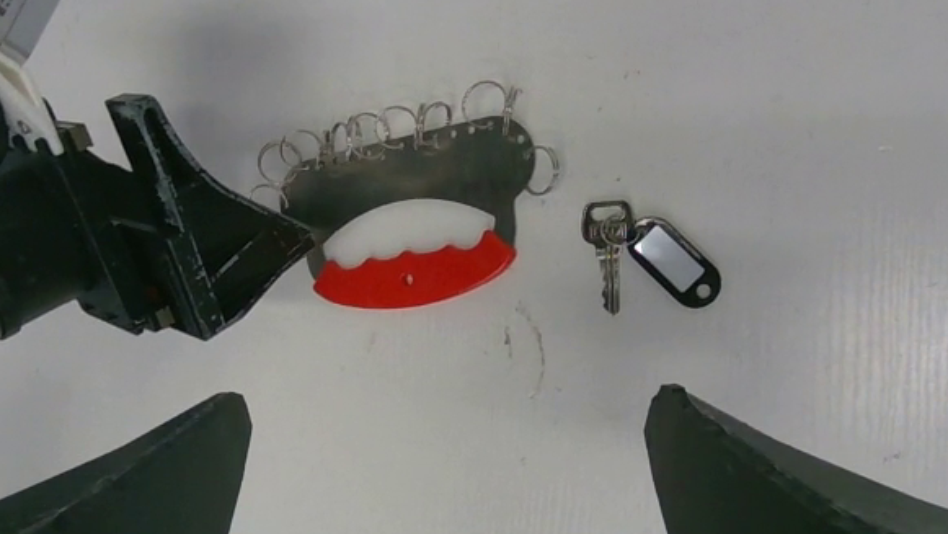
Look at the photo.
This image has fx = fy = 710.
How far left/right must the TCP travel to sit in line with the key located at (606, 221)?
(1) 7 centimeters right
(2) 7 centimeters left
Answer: (1)
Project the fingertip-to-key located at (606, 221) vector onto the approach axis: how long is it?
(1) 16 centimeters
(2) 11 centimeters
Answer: (1)
